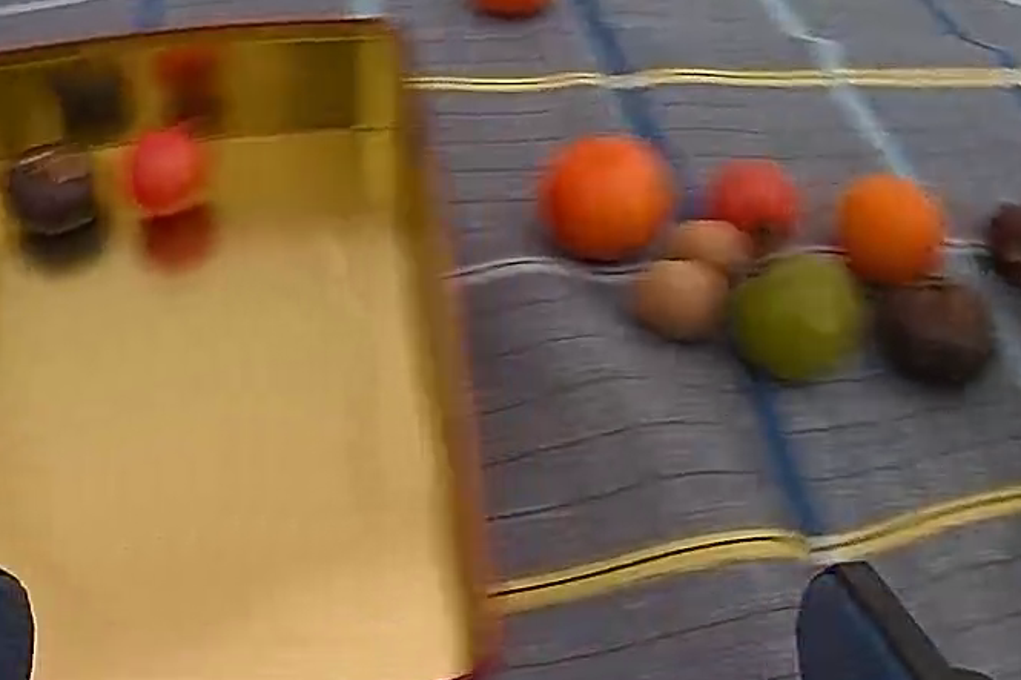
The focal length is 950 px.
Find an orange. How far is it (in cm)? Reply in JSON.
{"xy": [607, 192], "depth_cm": 28.7}
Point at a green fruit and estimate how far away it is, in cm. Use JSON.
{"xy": [794, 316], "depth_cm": 25.4}
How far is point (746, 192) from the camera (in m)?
0.292
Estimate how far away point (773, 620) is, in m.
0.210
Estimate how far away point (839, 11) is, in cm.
43.6
